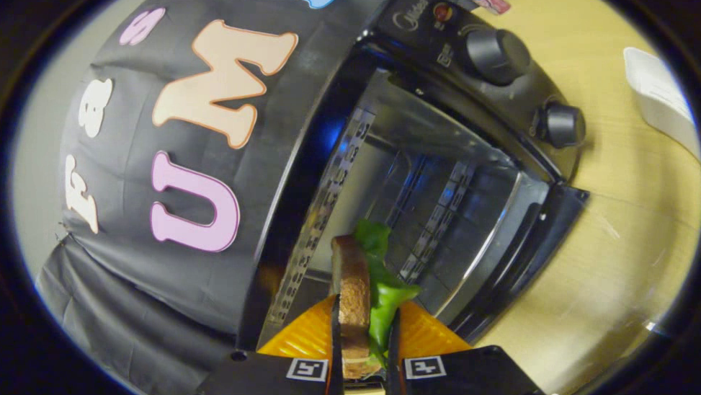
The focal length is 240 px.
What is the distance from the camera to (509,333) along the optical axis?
0.130m

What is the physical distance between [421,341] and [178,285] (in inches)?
32.17

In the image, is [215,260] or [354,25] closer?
[354,25]

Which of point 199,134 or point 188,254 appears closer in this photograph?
point 199,134

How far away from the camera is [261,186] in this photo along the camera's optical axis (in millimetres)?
546

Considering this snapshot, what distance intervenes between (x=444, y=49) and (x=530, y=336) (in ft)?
0.737

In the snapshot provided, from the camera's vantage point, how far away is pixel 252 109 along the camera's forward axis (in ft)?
1.599

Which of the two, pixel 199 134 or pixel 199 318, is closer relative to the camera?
pixel 199 134

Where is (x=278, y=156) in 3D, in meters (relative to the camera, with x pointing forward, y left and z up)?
(0.536, 0.172, 0.111)

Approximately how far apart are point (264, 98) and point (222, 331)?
88.0 cm

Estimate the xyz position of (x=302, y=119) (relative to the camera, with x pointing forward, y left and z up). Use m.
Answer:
(0.522, 0.114, 0.211)

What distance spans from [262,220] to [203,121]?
32.7 centimetres

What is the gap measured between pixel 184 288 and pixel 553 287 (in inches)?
34.67

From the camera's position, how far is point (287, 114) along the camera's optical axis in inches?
20.12

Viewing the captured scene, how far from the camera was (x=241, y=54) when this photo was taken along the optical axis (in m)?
0.433

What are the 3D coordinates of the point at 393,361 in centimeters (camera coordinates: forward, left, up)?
(6.6, -1.5, -7.0)

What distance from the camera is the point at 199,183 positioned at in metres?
0.507

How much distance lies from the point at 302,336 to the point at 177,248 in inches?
26.53

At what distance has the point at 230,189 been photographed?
531mm

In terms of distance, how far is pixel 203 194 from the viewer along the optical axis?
51.7cm

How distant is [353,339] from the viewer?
0.308 ft
